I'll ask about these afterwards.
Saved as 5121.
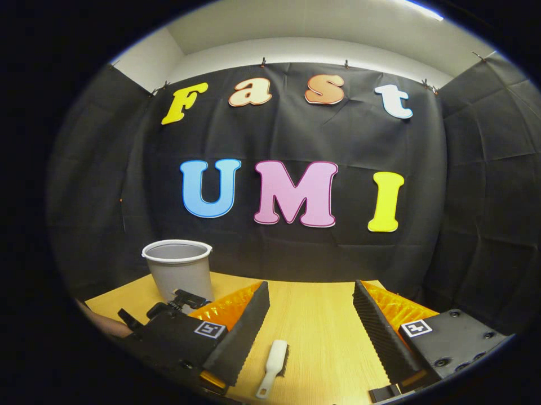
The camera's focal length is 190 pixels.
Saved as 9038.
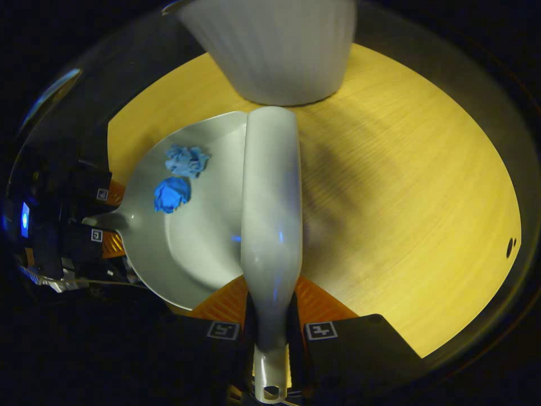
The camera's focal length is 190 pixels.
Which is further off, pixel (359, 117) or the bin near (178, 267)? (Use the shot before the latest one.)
pixel (359, 117)
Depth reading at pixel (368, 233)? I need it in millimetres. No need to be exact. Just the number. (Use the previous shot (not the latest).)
683
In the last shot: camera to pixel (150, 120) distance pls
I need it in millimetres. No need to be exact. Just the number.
278
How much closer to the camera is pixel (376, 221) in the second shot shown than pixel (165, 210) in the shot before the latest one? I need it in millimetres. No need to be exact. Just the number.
653
